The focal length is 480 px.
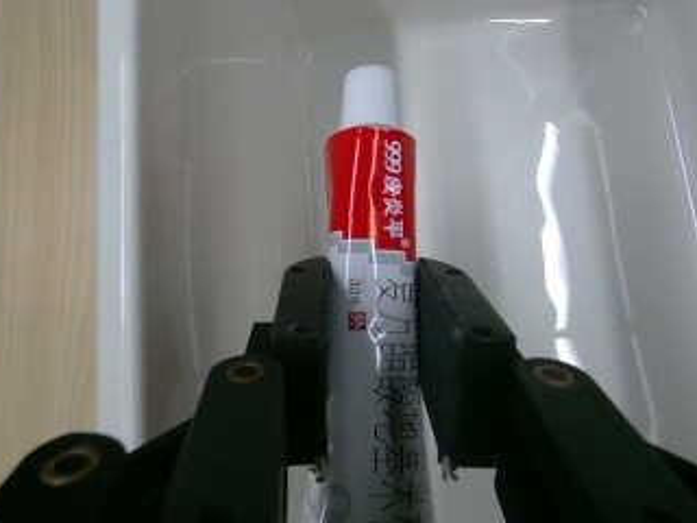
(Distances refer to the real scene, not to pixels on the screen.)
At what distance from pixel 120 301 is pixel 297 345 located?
0.531ft

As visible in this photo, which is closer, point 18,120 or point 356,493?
point 356,493

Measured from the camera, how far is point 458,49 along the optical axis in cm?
21.2

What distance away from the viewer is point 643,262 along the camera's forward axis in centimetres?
18.9

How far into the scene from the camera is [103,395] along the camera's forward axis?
199 mm

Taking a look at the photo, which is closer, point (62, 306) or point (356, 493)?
point (356, 493)

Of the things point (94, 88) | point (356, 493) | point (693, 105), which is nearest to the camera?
point (356, 493)

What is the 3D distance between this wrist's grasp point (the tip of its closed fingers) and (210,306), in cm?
11.0

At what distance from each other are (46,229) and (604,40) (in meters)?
0.261

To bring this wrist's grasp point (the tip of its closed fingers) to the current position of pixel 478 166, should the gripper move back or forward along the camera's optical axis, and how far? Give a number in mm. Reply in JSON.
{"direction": "forward", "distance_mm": 87}

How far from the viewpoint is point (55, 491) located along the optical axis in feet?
0.161

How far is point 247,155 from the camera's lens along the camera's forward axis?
8.31 inches

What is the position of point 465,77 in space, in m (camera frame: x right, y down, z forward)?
(0.050, -0.079, 0.207)

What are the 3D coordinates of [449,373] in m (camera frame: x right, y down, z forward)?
(0.016, 0.018, 0.076)

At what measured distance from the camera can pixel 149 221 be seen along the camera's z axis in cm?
21.0

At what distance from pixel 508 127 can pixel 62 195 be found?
0.203 m

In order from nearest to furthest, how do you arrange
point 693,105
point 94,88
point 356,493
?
point 356,493
point 693,105
point 94,88

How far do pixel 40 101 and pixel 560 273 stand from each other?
0.251 metres

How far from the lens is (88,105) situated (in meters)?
0.220

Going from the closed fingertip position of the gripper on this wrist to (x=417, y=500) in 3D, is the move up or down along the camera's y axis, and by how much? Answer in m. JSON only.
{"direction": "down", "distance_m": 0.034}

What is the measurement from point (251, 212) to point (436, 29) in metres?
0.117

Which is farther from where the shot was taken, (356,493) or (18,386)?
(18,386)

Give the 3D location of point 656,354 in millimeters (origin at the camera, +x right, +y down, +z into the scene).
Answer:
(116, 35, 184)

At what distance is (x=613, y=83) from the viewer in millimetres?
201

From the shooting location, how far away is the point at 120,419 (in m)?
0.196

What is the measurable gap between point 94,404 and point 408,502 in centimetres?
17.1

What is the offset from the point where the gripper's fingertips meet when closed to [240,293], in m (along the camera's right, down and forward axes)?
(-0.050, 0.007, 0.090)
